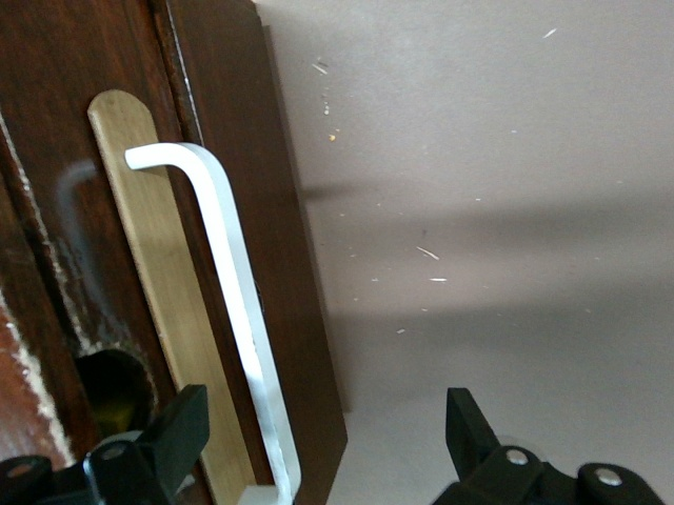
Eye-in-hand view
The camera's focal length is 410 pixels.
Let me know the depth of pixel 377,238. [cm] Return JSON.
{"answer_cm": 29.4}
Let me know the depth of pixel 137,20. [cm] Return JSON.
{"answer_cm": 16.0}
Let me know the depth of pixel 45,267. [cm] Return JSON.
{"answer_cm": 11.7}
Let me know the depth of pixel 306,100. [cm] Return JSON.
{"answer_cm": 27.8}
